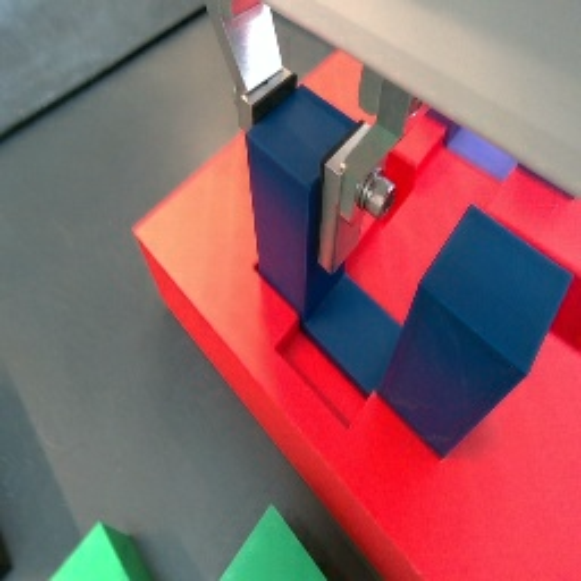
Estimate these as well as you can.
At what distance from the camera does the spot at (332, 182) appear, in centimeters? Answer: 11.9
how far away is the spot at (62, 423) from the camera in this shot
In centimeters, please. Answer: 20.1
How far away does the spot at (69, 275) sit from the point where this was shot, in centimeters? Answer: 24.8
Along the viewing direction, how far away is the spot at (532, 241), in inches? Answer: 6.9
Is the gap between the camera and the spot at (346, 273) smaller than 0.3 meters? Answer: Yes
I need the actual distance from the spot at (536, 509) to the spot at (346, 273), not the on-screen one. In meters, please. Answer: 0.104
